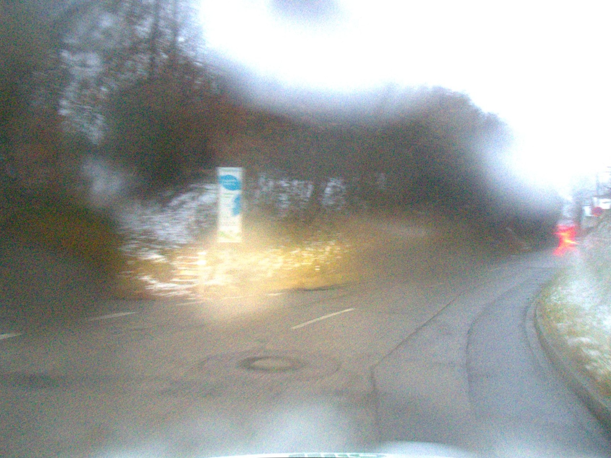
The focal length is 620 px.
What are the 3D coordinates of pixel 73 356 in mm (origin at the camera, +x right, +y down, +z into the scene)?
(-2715, 1422, 7241)

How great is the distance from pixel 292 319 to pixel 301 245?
8.78m

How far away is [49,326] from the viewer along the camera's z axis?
9.39 m

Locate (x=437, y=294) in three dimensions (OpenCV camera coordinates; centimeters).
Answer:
(328, 155, 1542)

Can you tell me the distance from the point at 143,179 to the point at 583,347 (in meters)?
23.0

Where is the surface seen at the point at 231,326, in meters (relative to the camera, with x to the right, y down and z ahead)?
(-1.19, 1.49, 9.88)

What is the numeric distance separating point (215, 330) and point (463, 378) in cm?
424

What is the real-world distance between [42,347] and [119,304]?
196 inches

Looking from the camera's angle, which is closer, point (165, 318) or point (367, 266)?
point (165, 318)

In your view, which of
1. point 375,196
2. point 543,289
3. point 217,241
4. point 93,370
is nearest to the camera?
point 93,370

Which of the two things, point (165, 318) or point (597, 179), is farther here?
point (597, 179)

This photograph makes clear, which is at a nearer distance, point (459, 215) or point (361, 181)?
point (361, 181)

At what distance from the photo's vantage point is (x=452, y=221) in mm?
39802

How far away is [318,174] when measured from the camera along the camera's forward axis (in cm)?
2188

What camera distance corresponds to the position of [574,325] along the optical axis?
27.5 feet

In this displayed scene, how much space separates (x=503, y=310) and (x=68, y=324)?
26.2 feet

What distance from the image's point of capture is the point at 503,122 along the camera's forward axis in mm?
44116

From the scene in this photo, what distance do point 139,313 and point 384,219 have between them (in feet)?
59.7

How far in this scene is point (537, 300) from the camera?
10985 mm

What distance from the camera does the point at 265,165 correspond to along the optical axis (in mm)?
18703

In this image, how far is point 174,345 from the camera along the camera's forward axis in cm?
815

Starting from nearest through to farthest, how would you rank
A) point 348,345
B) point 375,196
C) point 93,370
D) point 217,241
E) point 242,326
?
point 93,370, point 348,345, point 242,326, point 217,241, point 375,196

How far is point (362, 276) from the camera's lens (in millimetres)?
21585
